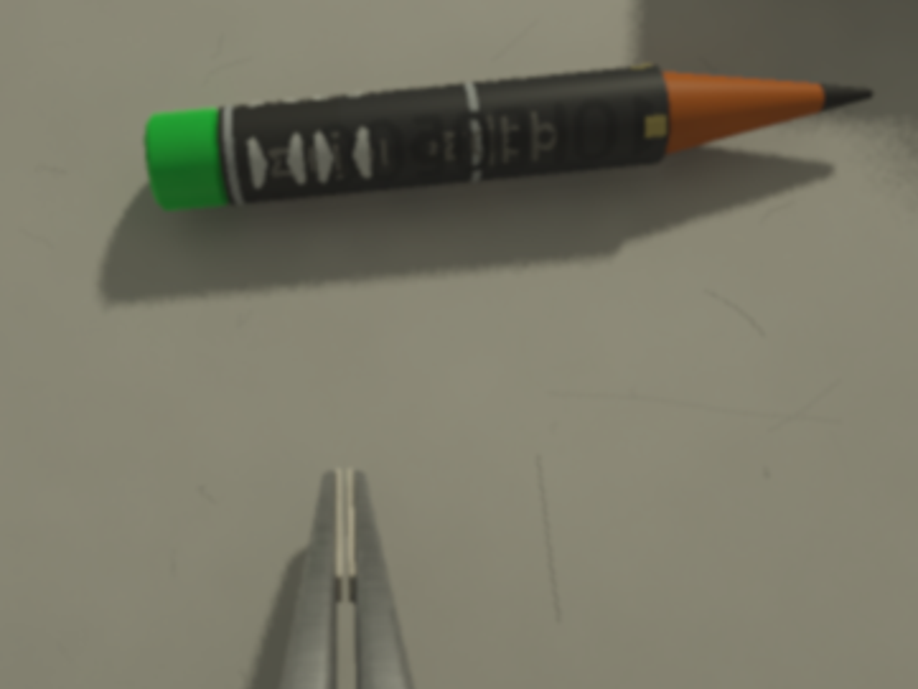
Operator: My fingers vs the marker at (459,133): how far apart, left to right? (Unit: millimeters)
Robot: 20 mm to the right to line up with the marker at (459,133).
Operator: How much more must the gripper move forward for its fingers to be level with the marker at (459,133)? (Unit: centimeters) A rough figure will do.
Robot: 4 cm more.
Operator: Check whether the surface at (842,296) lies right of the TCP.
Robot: yes
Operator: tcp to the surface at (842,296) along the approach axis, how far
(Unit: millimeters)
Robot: Estimated 26 mm.
